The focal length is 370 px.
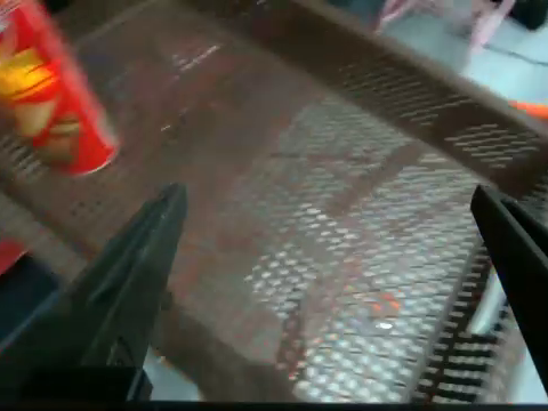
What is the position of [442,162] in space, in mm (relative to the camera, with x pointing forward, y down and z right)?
(430, -50, 201)

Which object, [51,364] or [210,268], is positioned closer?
[51,364]

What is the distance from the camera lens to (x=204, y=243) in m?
0.363

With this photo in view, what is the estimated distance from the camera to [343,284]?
0.354 m

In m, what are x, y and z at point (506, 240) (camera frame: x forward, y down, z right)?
(0.099, 0.010, 0.065)

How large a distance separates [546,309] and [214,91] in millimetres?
420

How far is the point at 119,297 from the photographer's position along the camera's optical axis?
81mm

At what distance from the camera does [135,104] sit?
0.429 metres

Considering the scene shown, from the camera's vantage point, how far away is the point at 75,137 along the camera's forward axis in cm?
34.2

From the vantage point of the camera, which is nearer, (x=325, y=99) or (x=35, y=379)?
(x=35, y=379)

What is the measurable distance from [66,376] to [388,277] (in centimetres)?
33.3

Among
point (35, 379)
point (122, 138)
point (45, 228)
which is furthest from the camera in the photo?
point (122, 138)

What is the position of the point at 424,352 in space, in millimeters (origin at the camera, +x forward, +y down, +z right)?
(329, 134, 137)

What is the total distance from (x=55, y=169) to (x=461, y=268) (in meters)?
0.412

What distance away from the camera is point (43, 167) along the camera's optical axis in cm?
38.0

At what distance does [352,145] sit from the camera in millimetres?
430

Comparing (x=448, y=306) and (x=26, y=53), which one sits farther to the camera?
(x=448, y=306)

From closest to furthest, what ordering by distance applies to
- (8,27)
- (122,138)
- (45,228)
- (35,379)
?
(35,379)
(8,27)
(45,228)
(122,138)

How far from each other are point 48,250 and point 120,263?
257mm

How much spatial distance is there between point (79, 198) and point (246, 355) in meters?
0.215

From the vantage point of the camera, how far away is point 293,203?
39.1cm

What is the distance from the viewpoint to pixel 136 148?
403 millimetres
